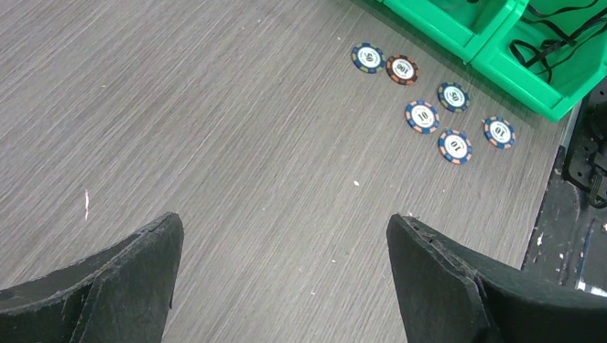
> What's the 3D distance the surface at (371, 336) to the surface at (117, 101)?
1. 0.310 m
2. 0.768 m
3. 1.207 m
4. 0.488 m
1.
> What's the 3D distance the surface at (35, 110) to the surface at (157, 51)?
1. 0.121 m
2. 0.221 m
1.
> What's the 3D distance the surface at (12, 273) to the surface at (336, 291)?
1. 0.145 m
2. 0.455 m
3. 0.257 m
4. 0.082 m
3.
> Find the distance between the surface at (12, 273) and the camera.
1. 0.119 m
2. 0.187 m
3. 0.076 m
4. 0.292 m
4.
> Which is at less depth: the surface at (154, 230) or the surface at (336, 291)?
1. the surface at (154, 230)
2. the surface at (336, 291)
1.
